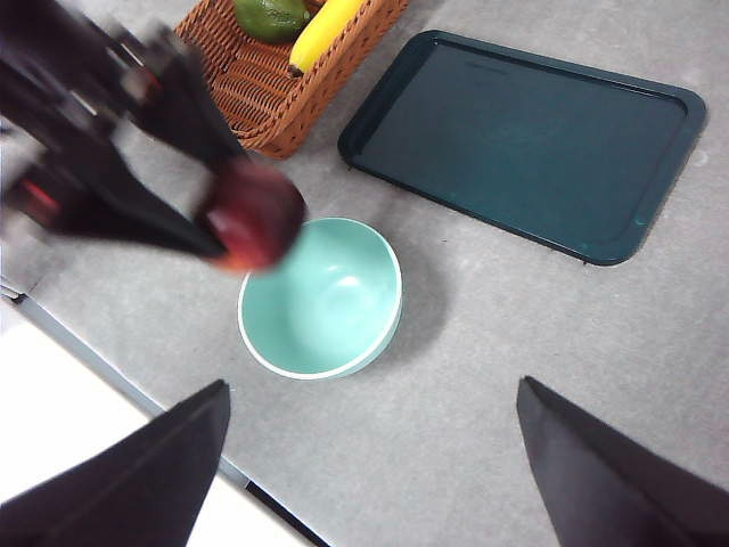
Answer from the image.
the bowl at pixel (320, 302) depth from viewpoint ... 39.6 cm
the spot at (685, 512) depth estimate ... 7.0 cm
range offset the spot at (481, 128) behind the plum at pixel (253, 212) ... 20.2 cm
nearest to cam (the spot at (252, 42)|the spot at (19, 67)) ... The spot at (19, 67)
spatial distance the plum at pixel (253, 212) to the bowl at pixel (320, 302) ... 16.9 cm
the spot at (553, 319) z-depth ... 35.6 cm
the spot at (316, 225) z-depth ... 36.4 cm
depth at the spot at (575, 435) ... 9.3 cm
